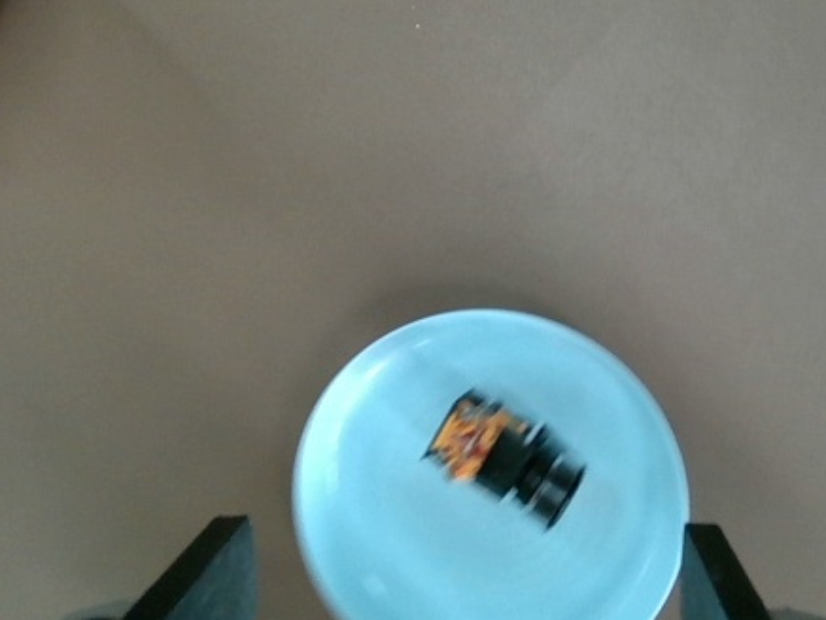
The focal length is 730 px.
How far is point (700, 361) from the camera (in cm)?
34.2
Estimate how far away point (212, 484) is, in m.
0.37
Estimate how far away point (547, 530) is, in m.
0.34
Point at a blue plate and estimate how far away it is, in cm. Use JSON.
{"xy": [482, 602], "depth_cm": 35.4}
